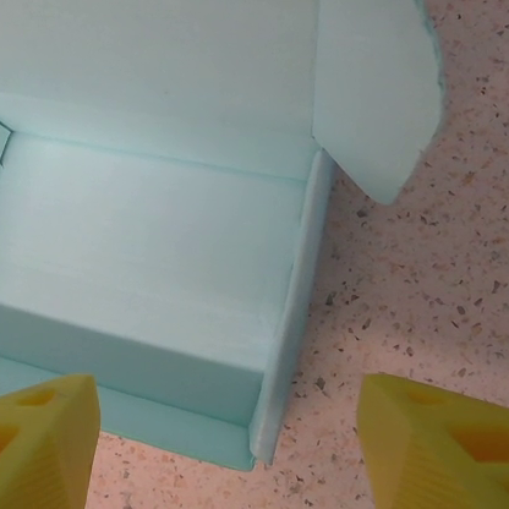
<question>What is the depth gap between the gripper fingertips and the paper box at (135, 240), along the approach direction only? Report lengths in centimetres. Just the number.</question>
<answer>11</answer>
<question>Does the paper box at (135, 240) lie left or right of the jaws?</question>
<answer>left</answer>
